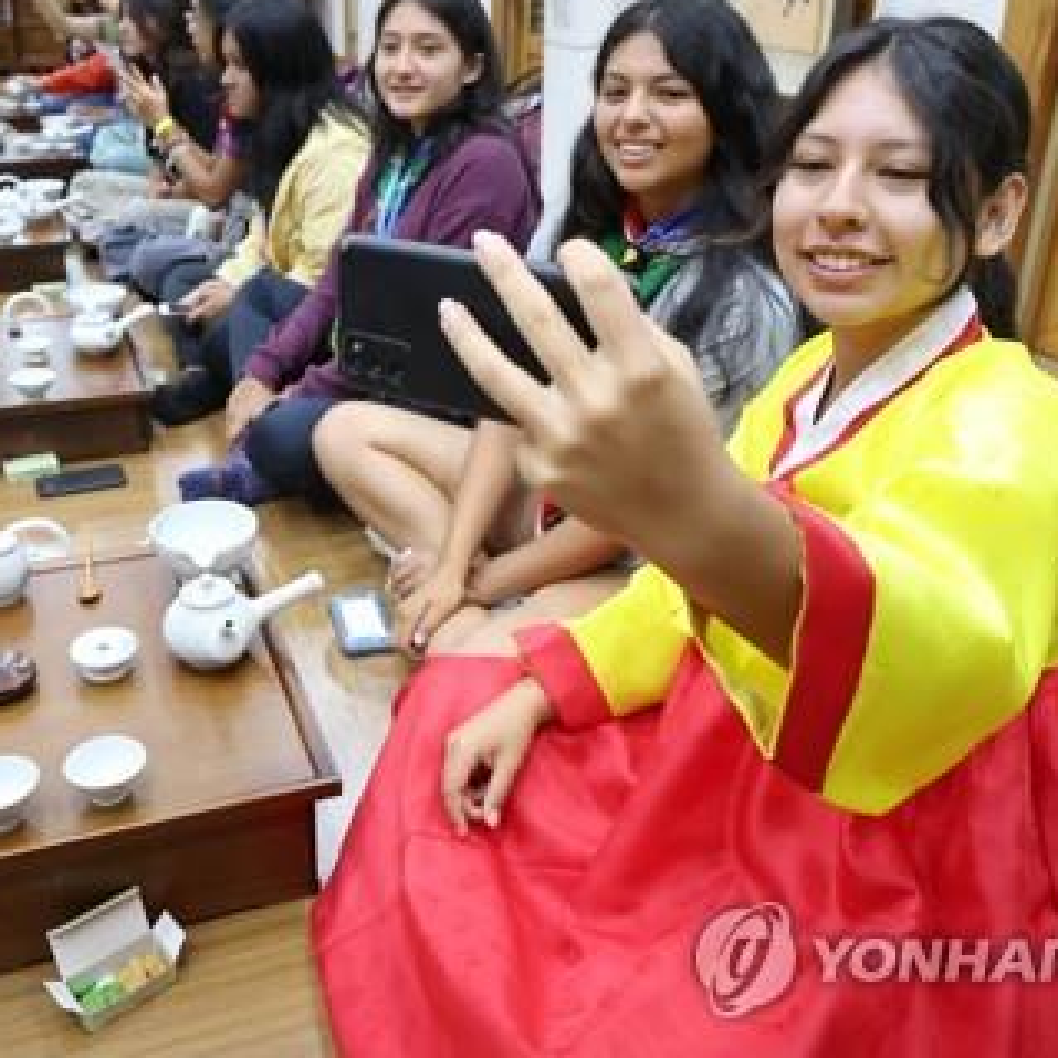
**Where along the depth axis is the small white box, counting from the camera?**
1210 millimeters.

**Quick one: the white tea bowl near (203, 535) nearer the lens than point (678, 830)? Return a boolean.**
False

**Kindly provide the distance between the small white box near (111, 953) and the white tea bowl near (203, 535).**
417 millimeters.

**Could you work out the distance between point (950, 628) and the white teapot near (223, 618)?**
713 millimeters.

**What's the camera's distance to the white teapot near (223, 618)?**
1323 millimeters.

**Is it the case that point (903, 67) lies farther from the camera than point (950, 628)? Return a boolean.**
True

**What is the distance between the camera and point (558, 658)?**
1186 millimeters.

